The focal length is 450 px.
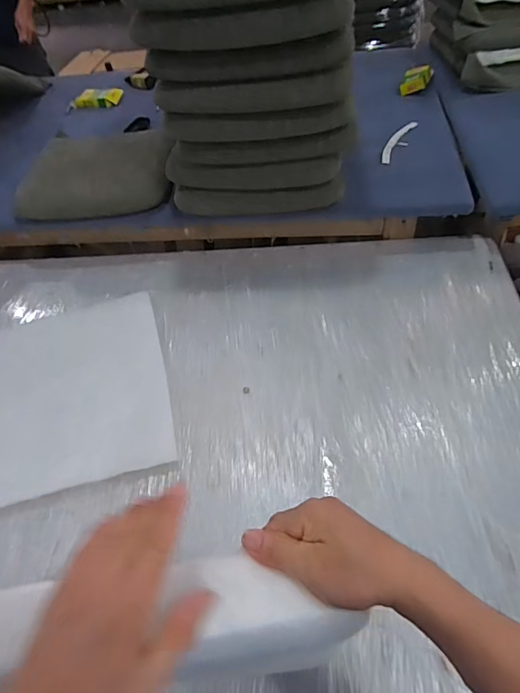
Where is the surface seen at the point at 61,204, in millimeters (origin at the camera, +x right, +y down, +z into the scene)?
(-526, -377, 1182)

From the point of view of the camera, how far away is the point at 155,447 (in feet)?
3.073

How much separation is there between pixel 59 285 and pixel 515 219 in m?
1.255

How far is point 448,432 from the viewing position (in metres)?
0.885

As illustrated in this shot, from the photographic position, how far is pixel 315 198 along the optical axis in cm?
113.4

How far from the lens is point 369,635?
0.698m

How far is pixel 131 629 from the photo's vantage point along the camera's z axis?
290 millimetres

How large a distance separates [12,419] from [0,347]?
22.5cm

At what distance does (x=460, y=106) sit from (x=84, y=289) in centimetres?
126.9

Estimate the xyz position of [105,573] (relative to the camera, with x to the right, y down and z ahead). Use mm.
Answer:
(-102, 150, 296)

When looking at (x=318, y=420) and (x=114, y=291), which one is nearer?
(x=318, y=420)

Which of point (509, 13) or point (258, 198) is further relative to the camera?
point (509, 13)

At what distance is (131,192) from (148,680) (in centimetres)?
112.1

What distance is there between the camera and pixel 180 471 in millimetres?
900

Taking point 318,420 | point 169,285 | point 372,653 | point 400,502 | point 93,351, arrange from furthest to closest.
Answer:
point 169,285, point 93,351, point 318,420, point 400,502, point 372,653

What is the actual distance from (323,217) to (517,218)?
49.6cm

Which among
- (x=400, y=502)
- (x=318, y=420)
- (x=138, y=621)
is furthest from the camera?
(x=318, y=420)

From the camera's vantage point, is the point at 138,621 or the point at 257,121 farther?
the point at 257,121

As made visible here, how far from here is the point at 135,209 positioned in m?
1.195

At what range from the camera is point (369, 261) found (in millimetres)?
1194

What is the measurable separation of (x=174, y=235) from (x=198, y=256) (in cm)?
9.6

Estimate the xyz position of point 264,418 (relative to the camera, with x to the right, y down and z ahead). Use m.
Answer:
(0.009, 0.155, 0.960)

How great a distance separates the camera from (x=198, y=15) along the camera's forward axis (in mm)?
828
